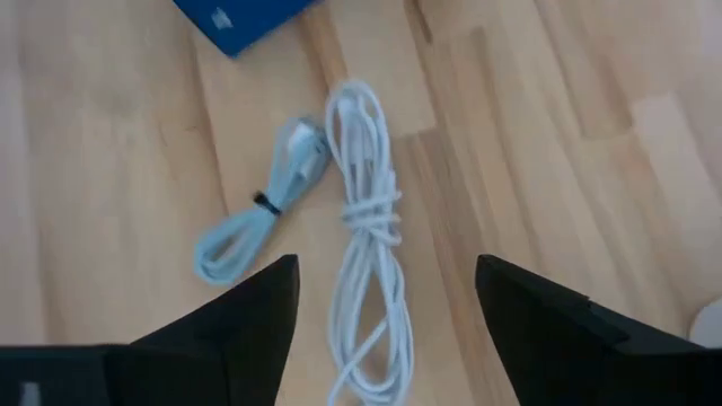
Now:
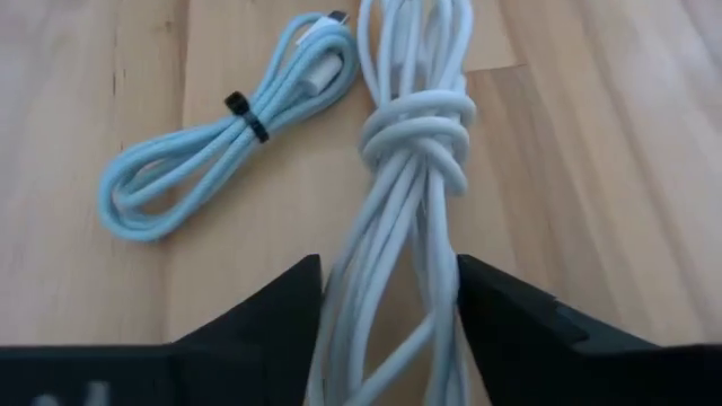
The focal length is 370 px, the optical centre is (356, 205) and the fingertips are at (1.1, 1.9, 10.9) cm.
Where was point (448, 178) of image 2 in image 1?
[386, 244]
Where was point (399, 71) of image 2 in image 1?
[355, 170]
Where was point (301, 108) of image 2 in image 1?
[299, 190]
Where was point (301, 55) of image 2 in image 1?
[292, 162]
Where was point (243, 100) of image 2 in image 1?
[264, 198]
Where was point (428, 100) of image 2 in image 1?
[367, 206]
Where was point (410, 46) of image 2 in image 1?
[358, 150]
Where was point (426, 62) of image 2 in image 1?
[369, 160]
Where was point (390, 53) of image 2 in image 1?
[348, 156]
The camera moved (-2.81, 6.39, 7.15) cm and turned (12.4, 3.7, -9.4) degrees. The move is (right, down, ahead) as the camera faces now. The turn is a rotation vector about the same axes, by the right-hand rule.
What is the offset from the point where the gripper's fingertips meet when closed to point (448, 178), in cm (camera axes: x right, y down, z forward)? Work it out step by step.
In image 1: (386, 244)
Lens distortion: small
Corrected for the turn = (386, 244) rotated by (-12.4, -3.7, 9.4) degrees = (349, 330)
Parallax in y = 330 - 178 = 152 px
Pixels from centre = 330 - 205 = 125 px
Depth = (focal length * move down - pixels from centre * move ahead) / parallax = (370 * 6.39 - 125 * 7.15) / 152 = (2364.3 - 893.75) / 152 = 1470.55 / 152 = 9.7 cm
Right of the camera = (x - centre x) * depth / focal length = (448 - 356) * 9.7 / 370 = 2.4 cm
Down from the camera = (y - centre y) * depth / focal length = (178 - 205) * 9.7 / 370 = -0.7 cm
From the fingertips = (right, down, depth) - fingertips = (2.4, -0.7, 9.7) - (1.1, 1.9, 10.9) = (1.3, -2.6, -1.2) cm
Between the fingers? no
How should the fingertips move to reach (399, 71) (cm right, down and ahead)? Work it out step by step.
In image 1: (355, 170)
Lens distortion: small
Corrected for the turn = (355, 170) rotated by (-12.4, -3.7, 9.4) degrees = (330, 248)
Parallax in y = 248 - 71 = 177 px
Pixels from centre = 248 - 205 = 43 px
Depth = (focal length * move down - pixels from centre * move ahead) / parallax = (370 * 6.39 - 43 * 7.15) / 177 = (2364.3 - 307.45) / 177 = 2056.85 / 177 = 11.6 cm
Right of the camera = (x - centre x) * depth / focal length = (399 - 356) * 11.6 / 370 = 1.3 cm
Down from the camera = (y - centre y) * depth / focal length = (71 - 205) * 11.6 / 370 = -4.2 cm
From the fingertips = (right, down, depth) - fingertips = (1.3, -4.2, 11.6) - (1.1, 1.9, 10.9) = (0.2, -6.1, 0.7) cm
Between the fingers? no
